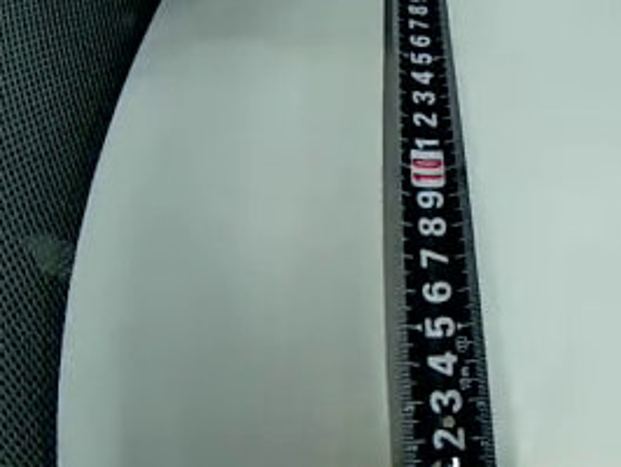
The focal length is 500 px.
Farther one, pixel (52, 255) or pixel (489, 180)?
pixel (52, 255)
Estimate depth: pixel (435, 381). Use inches. Round it. Just the number.
5
Say the depth of pixel (283, 75). Use inches. Round it. Just the number.
8
Give me the range from the camera to pixel (563, 106). Use inches. Round it. Just the number.
6
Say the depth of pixel (367, 155). Use inches. Round it. Just the number.
7
What's the distance to pixel (447, 103) from the camera position in inches? Round it. Just the number.
6
